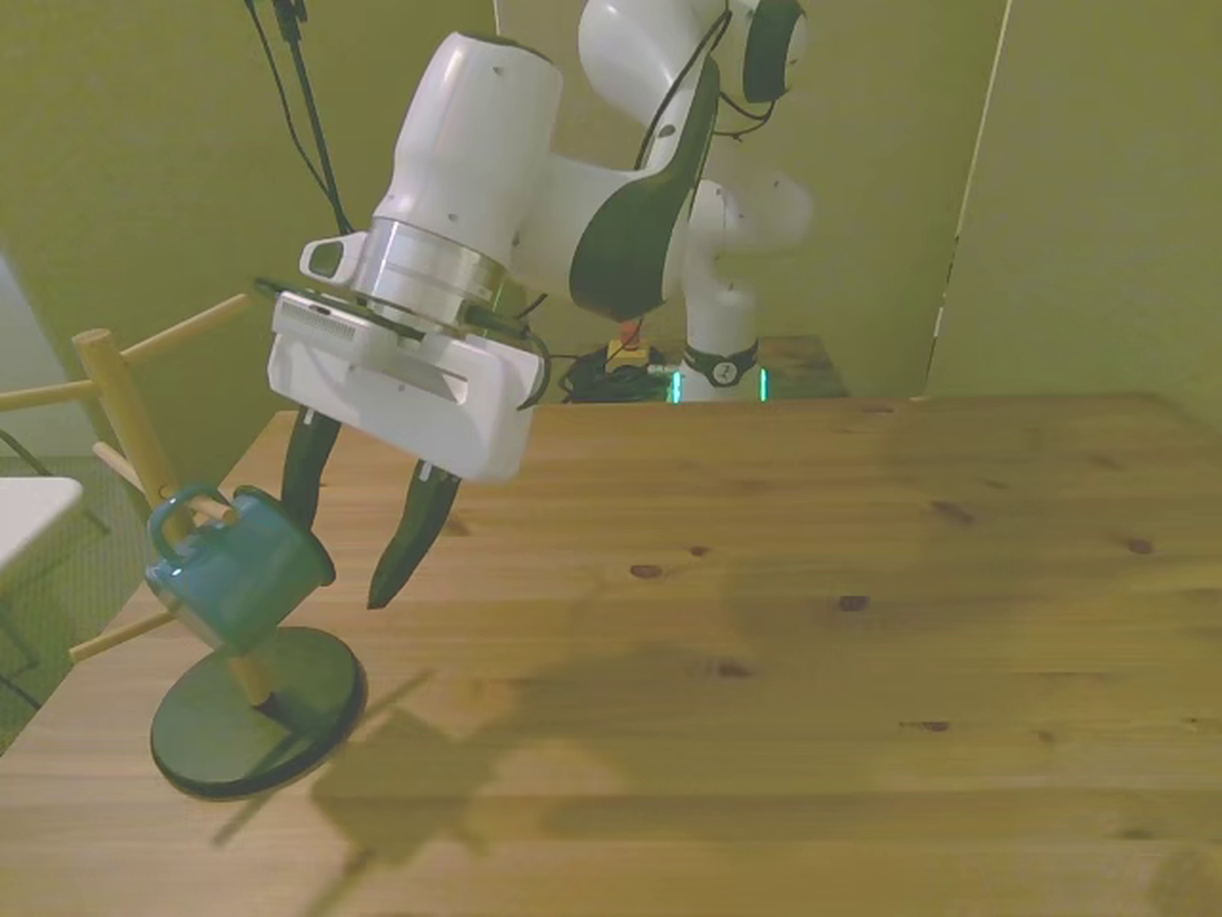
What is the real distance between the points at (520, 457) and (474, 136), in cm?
18.2
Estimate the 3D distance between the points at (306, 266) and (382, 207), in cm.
7.5
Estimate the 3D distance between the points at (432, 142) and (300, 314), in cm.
14.9
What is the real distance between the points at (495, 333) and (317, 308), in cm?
13.1
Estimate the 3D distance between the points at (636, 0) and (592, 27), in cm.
4.1
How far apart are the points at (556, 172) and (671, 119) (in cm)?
11.1
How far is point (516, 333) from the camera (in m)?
0.428
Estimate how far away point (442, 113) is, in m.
0.419
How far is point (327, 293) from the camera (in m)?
0.468
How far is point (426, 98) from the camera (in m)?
0.425
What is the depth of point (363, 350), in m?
0.467
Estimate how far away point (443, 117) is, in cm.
41.8
